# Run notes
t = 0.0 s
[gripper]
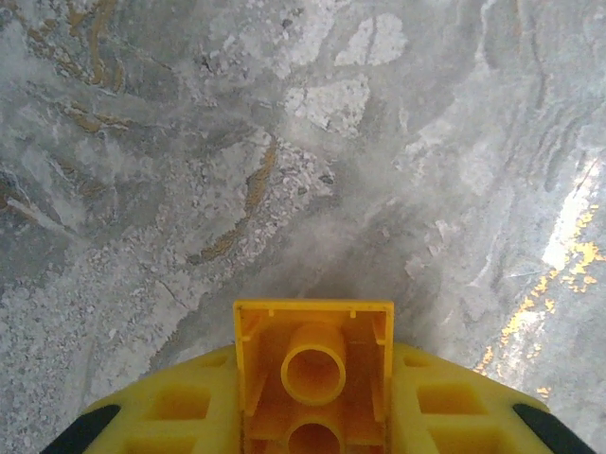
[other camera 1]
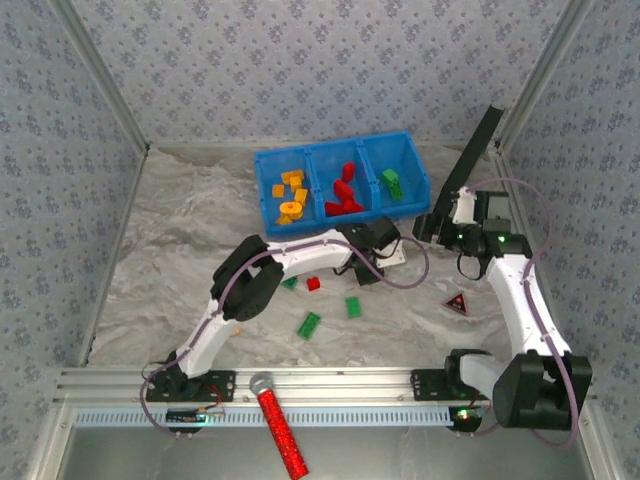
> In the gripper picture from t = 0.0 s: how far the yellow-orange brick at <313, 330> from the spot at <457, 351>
Roughly 4 cm.
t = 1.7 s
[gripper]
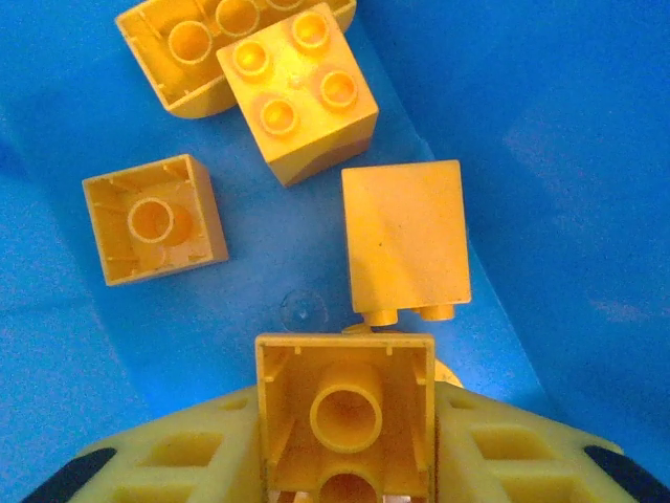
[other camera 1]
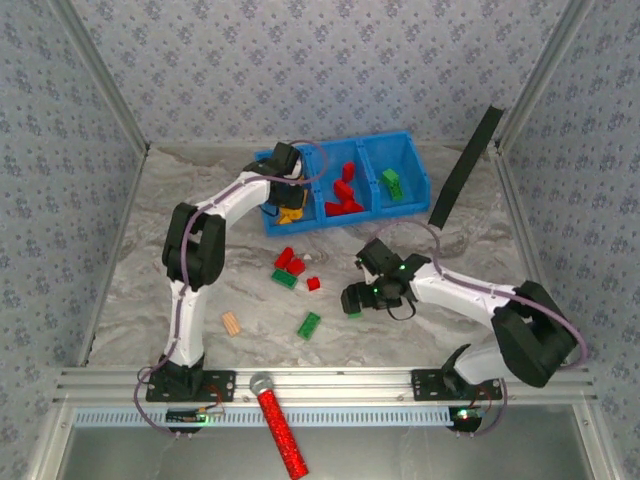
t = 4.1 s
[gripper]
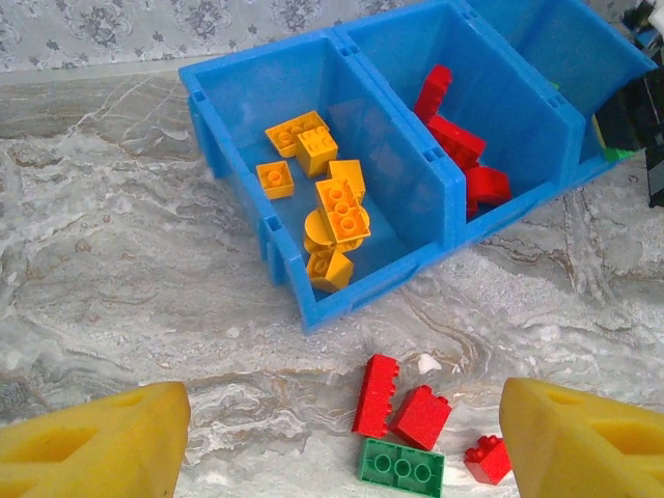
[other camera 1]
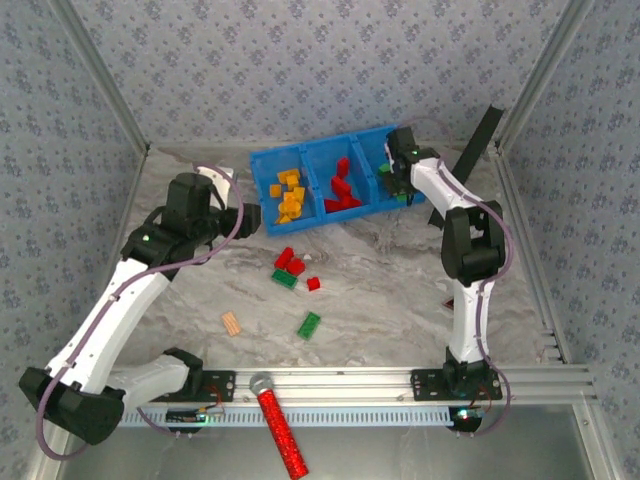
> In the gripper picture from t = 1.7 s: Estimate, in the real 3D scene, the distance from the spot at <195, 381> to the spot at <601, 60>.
About 14 cm, straight-line.
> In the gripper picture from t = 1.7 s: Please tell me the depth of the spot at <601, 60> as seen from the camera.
Around 6 cm.
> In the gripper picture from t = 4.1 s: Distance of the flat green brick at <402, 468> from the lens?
Its depth is about 32 cm.
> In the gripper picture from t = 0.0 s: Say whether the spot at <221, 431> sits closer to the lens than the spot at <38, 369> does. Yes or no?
Yes
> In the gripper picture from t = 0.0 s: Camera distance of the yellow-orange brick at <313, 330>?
Approximately 8 cm.
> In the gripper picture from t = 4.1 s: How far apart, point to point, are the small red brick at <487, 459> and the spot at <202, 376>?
Roughly 24 cm.
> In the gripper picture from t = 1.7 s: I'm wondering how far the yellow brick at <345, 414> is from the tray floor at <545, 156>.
That's roughly 7 cm.
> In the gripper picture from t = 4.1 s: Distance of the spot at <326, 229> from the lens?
Maybe 38 cm.
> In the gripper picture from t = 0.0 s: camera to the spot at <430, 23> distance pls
Somewhere near 9 cm.
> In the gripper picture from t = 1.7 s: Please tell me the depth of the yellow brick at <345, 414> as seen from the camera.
8 cm.
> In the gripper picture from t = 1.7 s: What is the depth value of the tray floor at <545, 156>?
Somewhere near 8 cm.
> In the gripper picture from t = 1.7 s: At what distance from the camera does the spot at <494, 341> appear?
Looks like 14 cm.
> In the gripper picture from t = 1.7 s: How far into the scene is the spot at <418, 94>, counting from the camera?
Somewhere near 13 cm.
